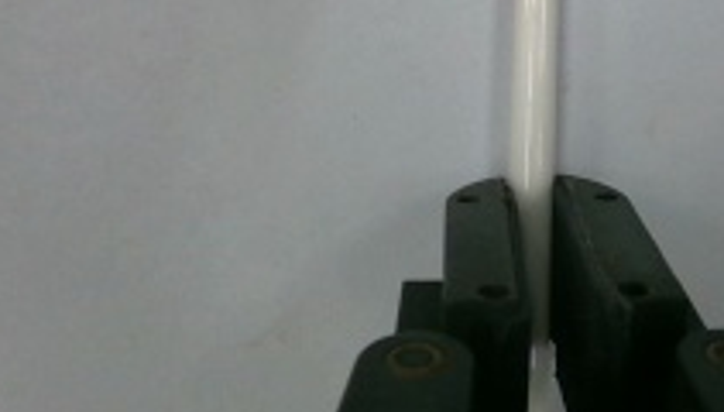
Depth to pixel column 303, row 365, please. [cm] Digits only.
11.6

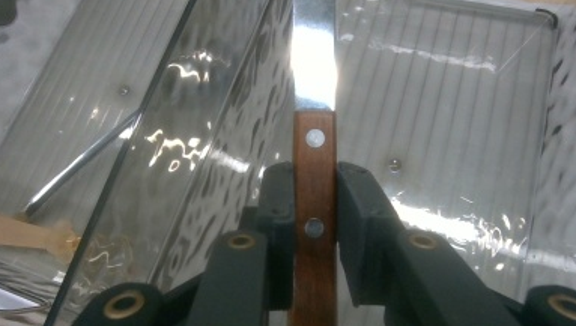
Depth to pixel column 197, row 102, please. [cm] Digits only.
17.3

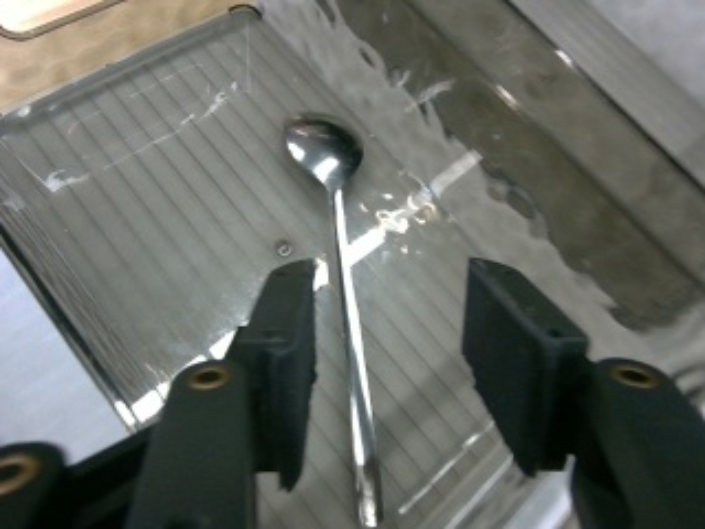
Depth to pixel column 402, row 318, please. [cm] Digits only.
20.8

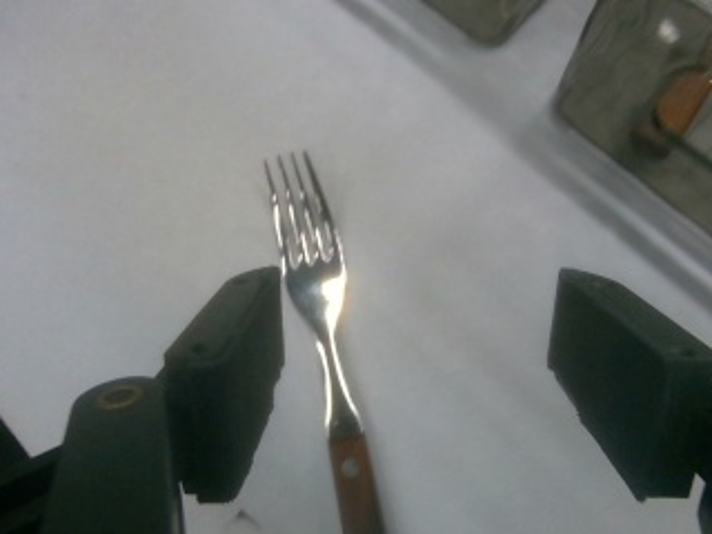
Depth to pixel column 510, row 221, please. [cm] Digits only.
18.9

